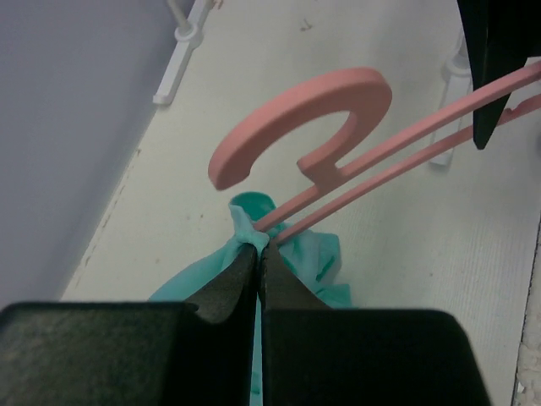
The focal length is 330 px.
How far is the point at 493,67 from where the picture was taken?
0.207 meters

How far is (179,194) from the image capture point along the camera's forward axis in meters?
0.614

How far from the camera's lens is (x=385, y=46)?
0.610 metres

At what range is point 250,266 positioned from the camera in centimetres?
11.0

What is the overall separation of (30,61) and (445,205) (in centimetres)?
66.0

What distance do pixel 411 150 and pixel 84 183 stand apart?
595 millimetres

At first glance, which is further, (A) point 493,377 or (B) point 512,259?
(B) point 512,259

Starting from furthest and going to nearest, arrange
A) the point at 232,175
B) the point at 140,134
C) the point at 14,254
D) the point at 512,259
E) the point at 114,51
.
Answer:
the point at 140,134 → the point at 114,51 → the point at 14,254 → the point at 512,259 → the point at 232,175

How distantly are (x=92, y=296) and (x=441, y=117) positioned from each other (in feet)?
2.034

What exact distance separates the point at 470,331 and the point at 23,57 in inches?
29.06

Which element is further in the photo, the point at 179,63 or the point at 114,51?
the point at 179,63

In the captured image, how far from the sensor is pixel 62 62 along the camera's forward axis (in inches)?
21.06

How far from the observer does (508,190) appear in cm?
47.1

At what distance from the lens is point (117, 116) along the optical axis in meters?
0.655

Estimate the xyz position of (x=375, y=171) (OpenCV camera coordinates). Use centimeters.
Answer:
(16.1, -5.5, 53.1)

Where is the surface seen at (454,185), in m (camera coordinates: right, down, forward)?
(0.269, -0.030, 0.493)

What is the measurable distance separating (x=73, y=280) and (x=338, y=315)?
705 millimetres

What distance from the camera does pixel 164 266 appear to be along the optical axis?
0.571 meters

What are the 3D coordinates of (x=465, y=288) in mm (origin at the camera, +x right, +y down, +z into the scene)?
(257, 112, 443)

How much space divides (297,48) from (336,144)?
0.584 meters

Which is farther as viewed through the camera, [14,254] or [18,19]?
[14,254]

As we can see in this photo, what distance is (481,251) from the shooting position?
1.485 feet

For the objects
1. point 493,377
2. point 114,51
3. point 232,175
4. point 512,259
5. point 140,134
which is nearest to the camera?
point 232,175
